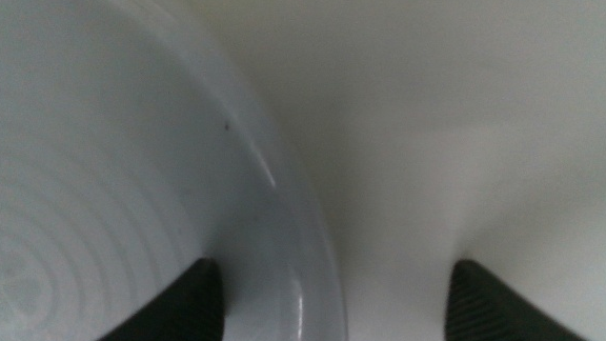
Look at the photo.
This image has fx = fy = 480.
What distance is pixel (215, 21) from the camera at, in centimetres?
About 11.0cm
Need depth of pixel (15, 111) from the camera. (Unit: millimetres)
About 114mm
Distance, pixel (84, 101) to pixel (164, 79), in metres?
About 0.020m
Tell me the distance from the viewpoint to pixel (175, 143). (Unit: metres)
About 0.113m
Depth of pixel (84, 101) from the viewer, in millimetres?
About 111mm
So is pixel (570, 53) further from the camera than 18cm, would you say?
No
